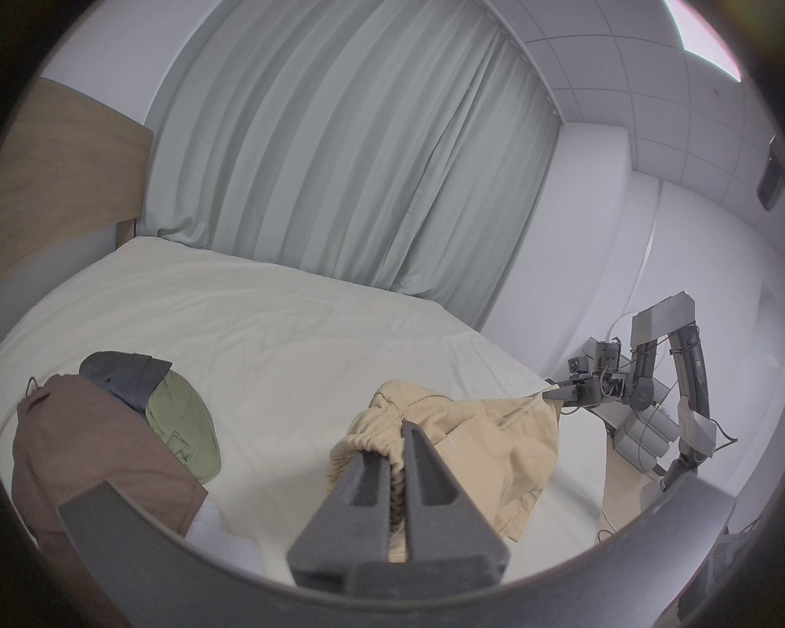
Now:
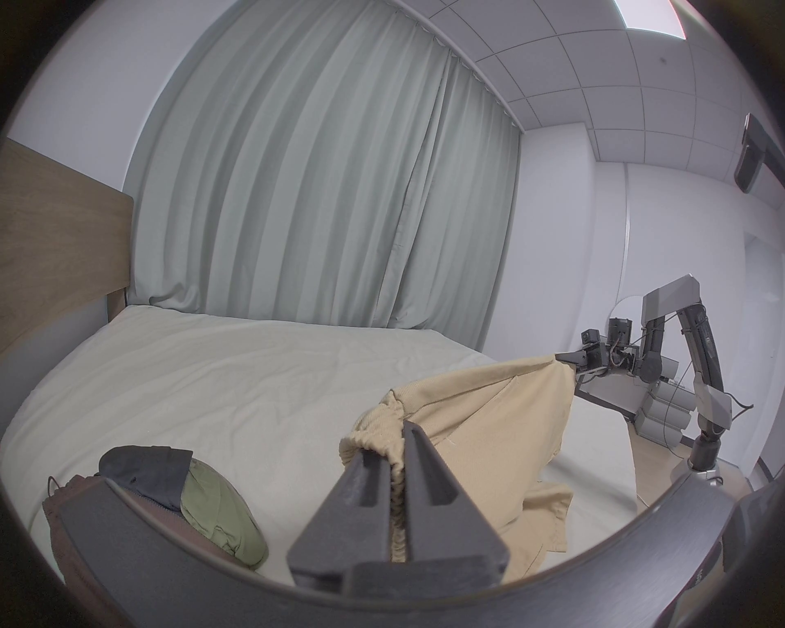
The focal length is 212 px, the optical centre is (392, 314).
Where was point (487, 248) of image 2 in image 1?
[505, 231]
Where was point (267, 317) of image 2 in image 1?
[271, 261]
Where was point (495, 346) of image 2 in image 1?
[495, 330]
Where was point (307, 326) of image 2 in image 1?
[310, 275]
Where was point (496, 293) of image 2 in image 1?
[506, 278]
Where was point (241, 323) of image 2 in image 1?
[244, 262]
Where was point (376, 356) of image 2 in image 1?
[372, 312]
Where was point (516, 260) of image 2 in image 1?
[531, 249]
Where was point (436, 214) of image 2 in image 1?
[457, 185]
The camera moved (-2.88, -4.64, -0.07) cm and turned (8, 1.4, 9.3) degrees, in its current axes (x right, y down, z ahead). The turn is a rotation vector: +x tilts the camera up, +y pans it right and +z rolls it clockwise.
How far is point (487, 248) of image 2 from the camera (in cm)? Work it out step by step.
Same point in image 1: (505, 231)
Lens distortion: too large to triangulate
Depth by eye: about 186.9 cm
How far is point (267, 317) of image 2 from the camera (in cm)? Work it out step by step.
Same point in image 1: (271, 261)
Lens distortion: too large to triangulate
Depth by eye: about 103.8 cm
